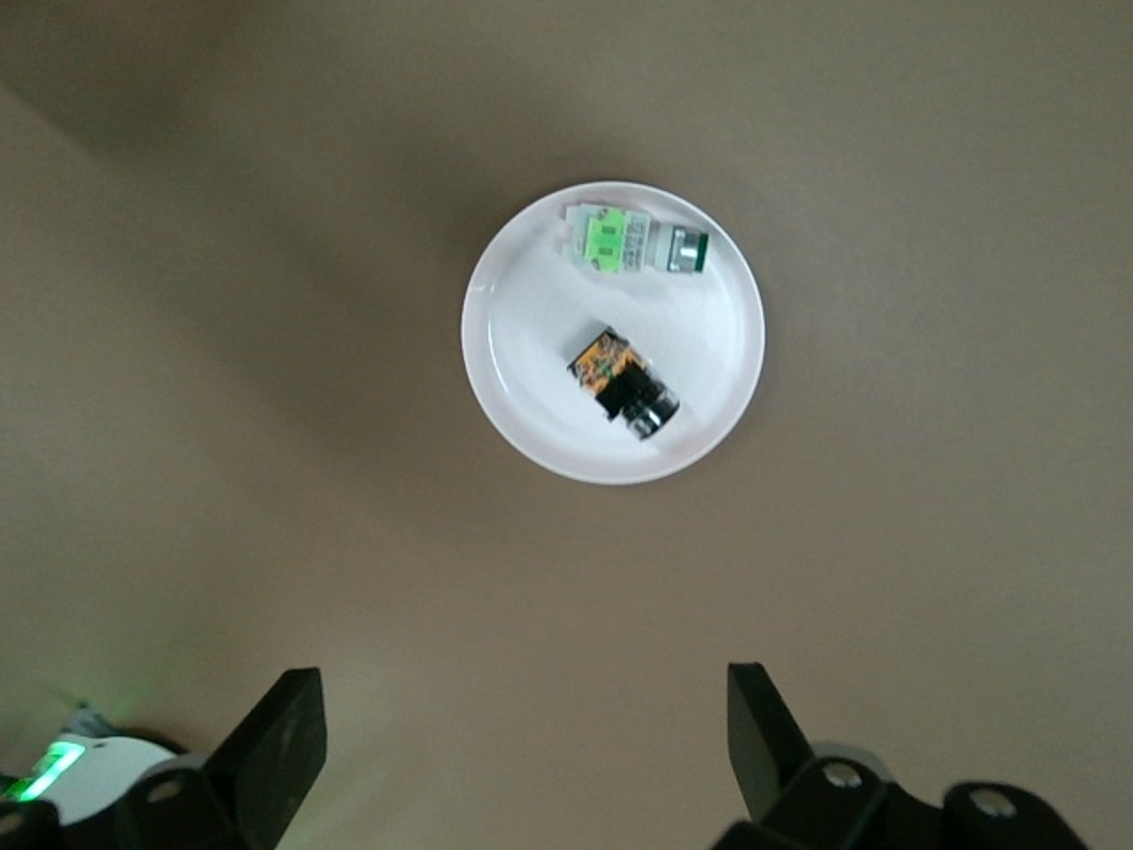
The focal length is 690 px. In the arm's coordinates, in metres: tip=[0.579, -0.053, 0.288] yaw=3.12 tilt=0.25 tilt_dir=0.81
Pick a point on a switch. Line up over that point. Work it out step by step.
Switch: pixel (622, 379)
Going straight down, the gripper lands at: (622, 399)
Error right in the picture ~ -0.001 m
Error up in the picture ~ 0.012 m
Picture right, in the arm's axes = (cos(yaw), sin(yaw)) = (cos(3.12), sin(3.12)) = (-1.000, 0.022)
Picture up, in the arm's axes = (-sin(yaw), cos(yaw)) = (-0.022, -1.000)
Move = error right * picture right + error up * picture up = -0.001 * (-1.000, 0.022) + 0.012 * (-0.022, -1.000) = (0.001, -0.012) m
Goal = tip + move = (0.579, -0.053) + (0.001, -0.012) = (0.580, -0.065) m
Distance to move = sqrt(0.001**2 + (-0.012)**2) = 0.012 m
Lined up to begin with (within 0.02 m)? 0.012 < 0.02, so yes
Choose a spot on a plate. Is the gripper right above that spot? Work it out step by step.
Plate: pixel (528, 365)
Going straight down, the gripper lands at: (622, 399)
Error right in the picture ~ -0.063 m
Error up in the picture ~ 0.014 m
Picture right, in the arm's axes = (cos(yaw), sin(yaw)) = (cos(3.12), sin(3.12)) = (-1.000, 0.022)
Picture up, in the arm's axes = (-sin(yaw), cos(yaw)) = (-0.022, -1.000)
Move = error right * picture right + error up * picture up = -0.063 * (-1.000, 0.022) + 0.014 * (-0.022, -1.000) = (0.063, -0.015) m
Goal = tip + move = (0.579, -0.053) + (0.063, -0.015) = (0.642, -0.068) m
Distance to move = sqrt(0.063**2 + (-0.015)**2) = 0.065 m
Lined up (within 0.02 m)? 0.065 >= 0.02, so no
